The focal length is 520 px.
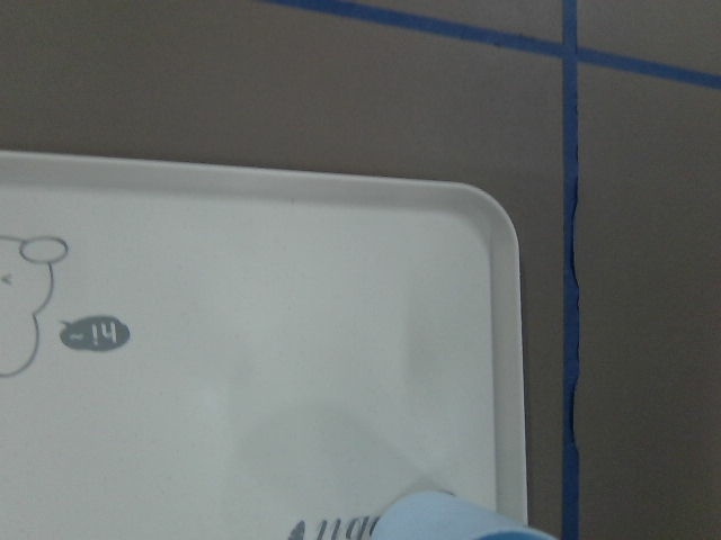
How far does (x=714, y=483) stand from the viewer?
29.9 centimetres

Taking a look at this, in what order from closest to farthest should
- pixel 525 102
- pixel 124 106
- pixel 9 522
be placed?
pixel 9 522 → pixel 124 106 → pixel 525 102

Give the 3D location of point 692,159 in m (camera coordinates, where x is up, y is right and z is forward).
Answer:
(0.071, 0.205, 0.323)

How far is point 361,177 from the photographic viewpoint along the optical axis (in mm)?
259

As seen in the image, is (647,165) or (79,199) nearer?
(79,199)

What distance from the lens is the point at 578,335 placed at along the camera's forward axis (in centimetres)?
29.1

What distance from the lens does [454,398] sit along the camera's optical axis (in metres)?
0.27

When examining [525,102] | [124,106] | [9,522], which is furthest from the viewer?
[525,102]

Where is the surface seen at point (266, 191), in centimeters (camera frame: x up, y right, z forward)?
(4.0, -4.6, 25.5)

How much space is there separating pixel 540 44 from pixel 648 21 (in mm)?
82

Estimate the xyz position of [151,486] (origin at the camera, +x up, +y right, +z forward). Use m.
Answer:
(-0.095, -0.093, 0.231)

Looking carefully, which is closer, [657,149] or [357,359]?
[357,359]

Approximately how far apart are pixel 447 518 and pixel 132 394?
146 millimetres

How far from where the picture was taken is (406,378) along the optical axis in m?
0.26

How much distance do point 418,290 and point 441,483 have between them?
0.10 meters

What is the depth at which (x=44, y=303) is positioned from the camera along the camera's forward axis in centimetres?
23.1

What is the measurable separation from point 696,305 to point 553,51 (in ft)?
0.57

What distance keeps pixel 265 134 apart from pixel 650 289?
0.23 m

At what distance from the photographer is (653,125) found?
0.32 metres

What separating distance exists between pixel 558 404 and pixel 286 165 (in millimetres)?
192

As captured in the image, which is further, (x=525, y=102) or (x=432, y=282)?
(x=525, y=102)

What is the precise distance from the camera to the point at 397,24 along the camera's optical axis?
0.29 m

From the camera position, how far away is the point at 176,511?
0.760 ft
